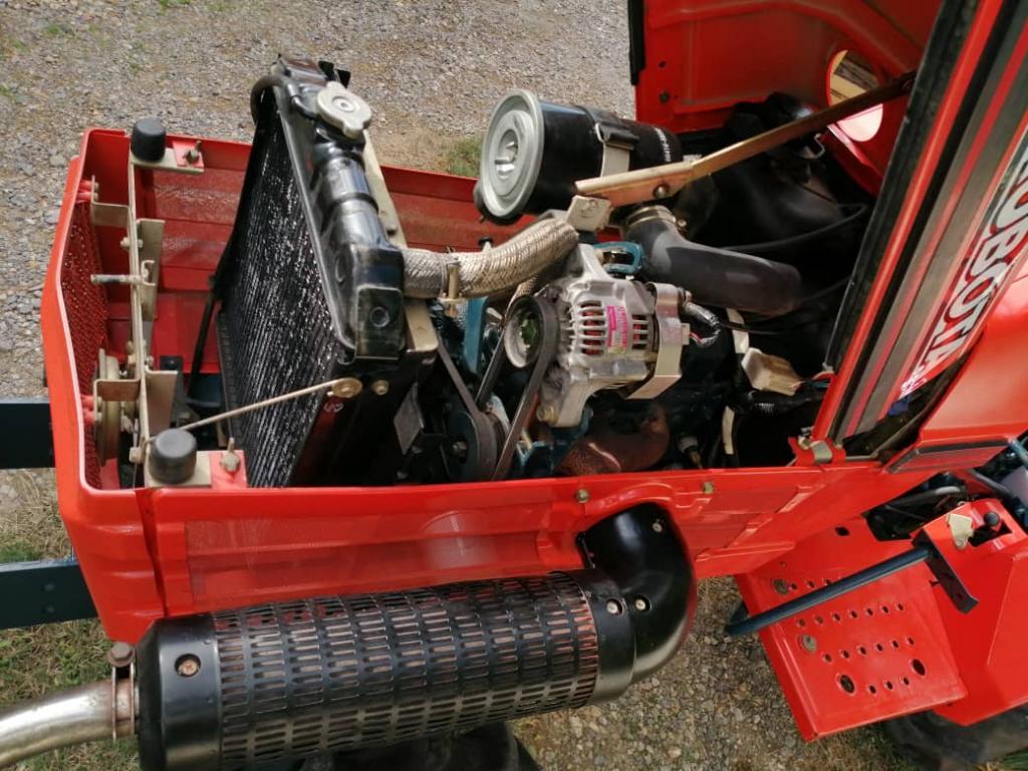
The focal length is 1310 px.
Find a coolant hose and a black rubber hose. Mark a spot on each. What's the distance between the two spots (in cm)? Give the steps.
Coolant hose: pixel (488, 262), depth ~ 122.3 cm
Black rubber hose: pixel (713, 268), depth ~ 133.4 cm
Gap across the image ~ 22.7 cm
Depth gap = 133.4 - 122.3 = 11.1 cm
Straight-line distance = sqrt(gap across the image**2 + depth gap**2) = sqrt(22.7**2 + 11.1**2) = 25.3 cm
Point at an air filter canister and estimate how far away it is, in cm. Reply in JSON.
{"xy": [557, 154], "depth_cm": 132.6}
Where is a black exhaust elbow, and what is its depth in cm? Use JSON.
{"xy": [645, 585], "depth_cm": 123.4}
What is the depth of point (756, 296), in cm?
136.3
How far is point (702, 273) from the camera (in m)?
1.33
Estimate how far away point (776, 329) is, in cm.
144.2
